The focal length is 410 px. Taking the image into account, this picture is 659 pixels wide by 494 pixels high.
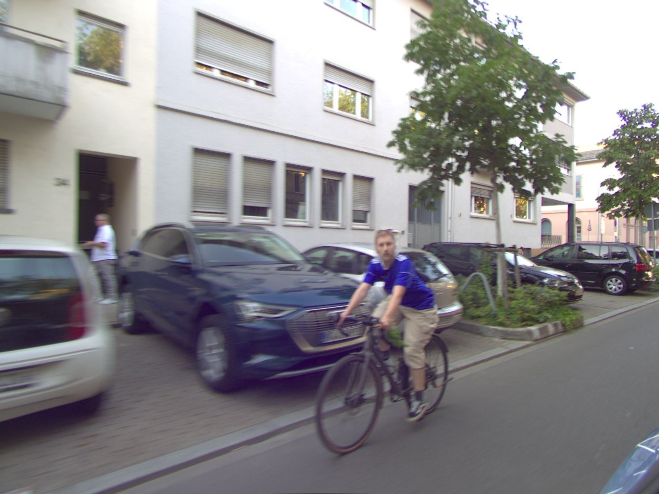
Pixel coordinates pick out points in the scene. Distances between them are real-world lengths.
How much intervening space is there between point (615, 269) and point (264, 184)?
37.0ft

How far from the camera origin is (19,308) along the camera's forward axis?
110 inches

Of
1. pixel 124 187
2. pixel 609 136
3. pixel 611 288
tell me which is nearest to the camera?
pixel 124 187

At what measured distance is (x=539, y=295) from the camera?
775 centimetres

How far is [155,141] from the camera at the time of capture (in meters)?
9.19

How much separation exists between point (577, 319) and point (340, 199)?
7.46m

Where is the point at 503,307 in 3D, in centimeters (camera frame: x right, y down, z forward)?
(322, 108, 761)

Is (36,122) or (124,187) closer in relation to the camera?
(36,122)

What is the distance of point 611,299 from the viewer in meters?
11.2

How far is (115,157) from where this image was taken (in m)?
10.3

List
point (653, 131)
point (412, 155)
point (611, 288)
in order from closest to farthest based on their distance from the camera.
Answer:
1. point (412, 155)
2. point (611, 288)
3. point (653, 131)

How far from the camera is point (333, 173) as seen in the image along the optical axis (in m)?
12.9

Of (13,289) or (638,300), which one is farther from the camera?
(638,300)

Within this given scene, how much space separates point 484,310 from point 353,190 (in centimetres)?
710

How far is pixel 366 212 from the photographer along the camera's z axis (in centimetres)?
1427

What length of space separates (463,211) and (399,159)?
36.7 feet

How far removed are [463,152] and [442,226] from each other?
829 cm

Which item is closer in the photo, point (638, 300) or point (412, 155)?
point (412, 155)

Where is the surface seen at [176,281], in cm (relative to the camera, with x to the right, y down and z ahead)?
(-179, 39, 475)

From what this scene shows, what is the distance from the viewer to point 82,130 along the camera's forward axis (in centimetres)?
823

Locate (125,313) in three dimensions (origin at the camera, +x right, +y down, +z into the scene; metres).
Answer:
(-3.15, 0.99, 6.28)

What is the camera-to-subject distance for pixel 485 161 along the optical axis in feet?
26.3

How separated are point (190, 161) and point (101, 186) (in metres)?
3.21
